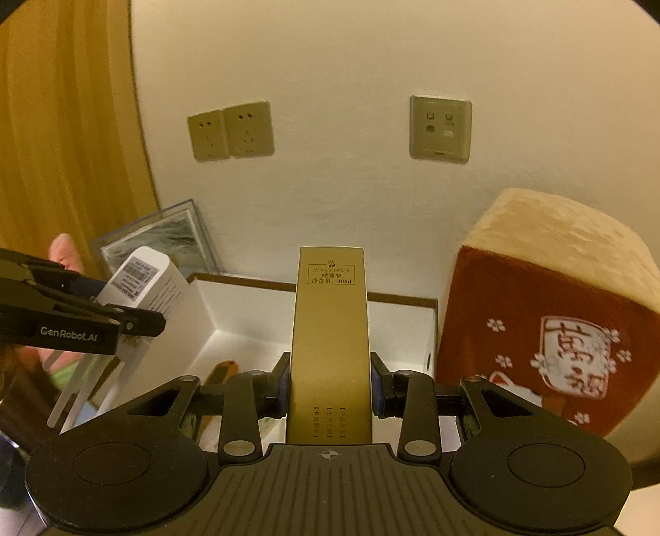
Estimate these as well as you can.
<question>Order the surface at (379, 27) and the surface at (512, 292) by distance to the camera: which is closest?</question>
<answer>The surface at (512, 292).</answer>
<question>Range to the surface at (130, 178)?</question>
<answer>494mm.</answer>
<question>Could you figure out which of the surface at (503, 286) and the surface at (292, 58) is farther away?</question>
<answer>The surface at (292, 58).</answer>
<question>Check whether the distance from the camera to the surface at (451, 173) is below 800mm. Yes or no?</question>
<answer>Yes.</answer>
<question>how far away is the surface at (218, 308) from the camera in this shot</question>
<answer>453mm.</answer>
